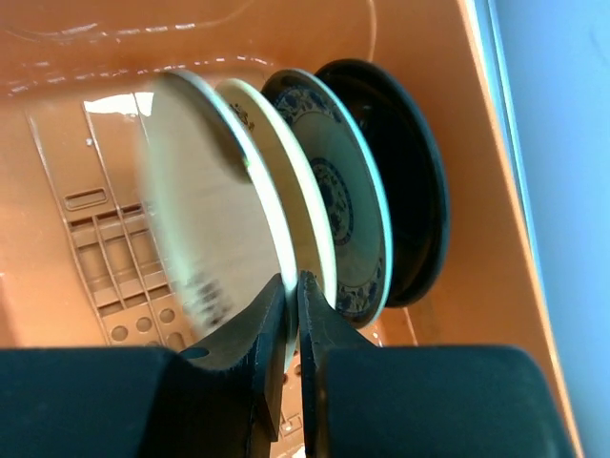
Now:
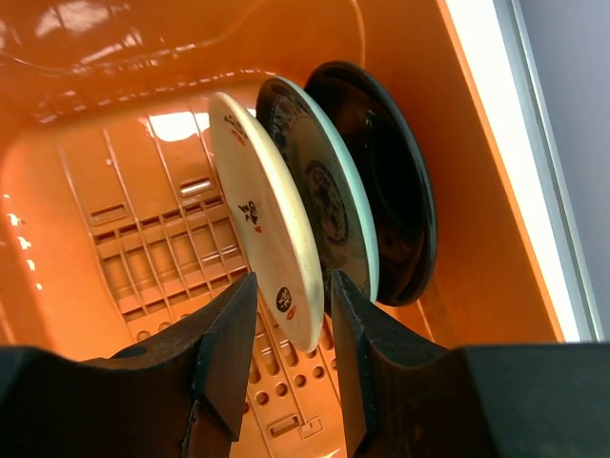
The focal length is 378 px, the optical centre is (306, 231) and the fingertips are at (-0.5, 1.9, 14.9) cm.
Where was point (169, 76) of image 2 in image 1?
[159, 55]
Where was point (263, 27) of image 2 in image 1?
[269, 14]
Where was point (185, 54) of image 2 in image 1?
[183, 34]
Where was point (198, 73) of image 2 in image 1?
[190, 56]
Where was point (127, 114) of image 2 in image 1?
[109, 92]
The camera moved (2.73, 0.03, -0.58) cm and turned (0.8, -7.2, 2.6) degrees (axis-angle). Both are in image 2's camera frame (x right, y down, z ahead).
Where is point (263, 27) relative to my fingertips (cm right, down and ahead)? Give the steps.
In image 1: (269, 14)
Lens distortion: small
Corrected for the turn = (269, 14) rotated by (-0.8, 7.2, -2.6) degrees = (307, 23)
Shift in x = 307 - 263 = 44 px
Pixels from centre = 307 - 306 = 1 px
Depth = (focal length * move right - pixels from centre * move ahead) / shift = (378 * 2.73 - 1 * (-0.58)) / 44 = (1031.94 - (-0.58)) / 44 = 1032.52 / 44 = 23.5 cm
Right of the camera ≈ -2.7 cm
Down from the camera ≈ -12.9 cm
Offset = (right, down, depth) - fingertips = (-2.7, -12.9, 23.5) - (-0.5, 1.9, 14.9) = (-2.2, -14.8, 8.6) cm
Is that point where the fingertips would close? no
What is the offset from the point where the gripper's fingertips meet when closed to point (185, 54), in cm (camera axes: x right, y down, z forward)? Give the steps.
In image 1: (183, 34)
Lens distortion: small
Corrected for the turn = (183, 34) rotated by (-0.8, 7.2, -2.6) degrees = (226, 52)
Shift in x = 226 - 185 = 41 px
Pixels from centre = 226 - 306 = -80 px
Depth = (focal length * move right - pixels from centre * move ahead) / shift = (378 * 2.73 - (-80) * (-0.58)) / 41 = (1031.94 - 46.4) / 41 = 985.54 / 41 = 24.0 cm
Right of the camera = (x - centre x) * depth / focal length = (185 - 306) * 24.0 / 378 = -7.7 cm
Down from the camera = (y - centre y) * depth / focal length = (54 - 231) * 24.0 / 378 = -11.2 cm
Offset = (right, down, depth) - fingertips = (-7.7, -11.2, 24.0) - (-0.5, 1.9, 14.9) = (-7.2, -13.1, 9.1) cm
Is that point where the fingertips would close? no
